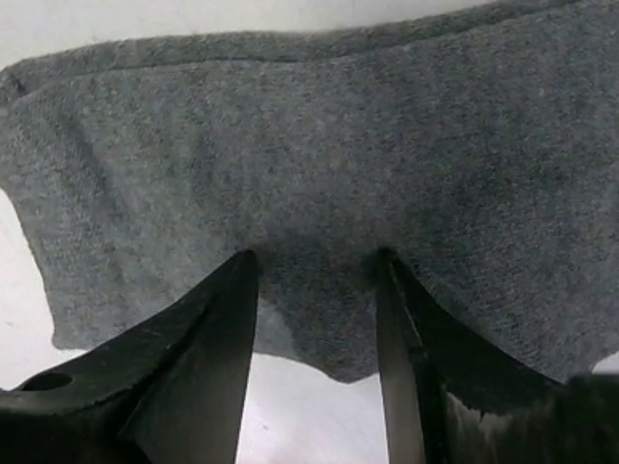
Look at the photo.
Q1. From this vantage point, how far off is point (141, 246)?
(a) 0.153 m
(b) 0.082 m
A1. (a)

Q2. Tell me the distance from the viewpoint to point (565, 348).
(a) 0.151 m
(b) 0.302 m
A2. (a)

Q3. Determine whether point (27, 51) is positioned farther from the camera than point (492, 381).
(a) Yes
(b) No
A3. (a)

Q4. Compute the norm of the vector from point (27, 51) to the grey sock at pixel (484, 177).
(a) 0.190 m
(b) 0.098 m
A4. (b)

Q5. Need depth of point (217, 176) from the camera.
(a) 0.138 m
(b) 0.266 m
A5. (a)

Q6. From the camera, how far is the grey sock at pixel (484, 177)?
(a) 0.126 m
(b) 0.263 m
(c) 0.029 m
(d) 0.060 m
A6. (a)

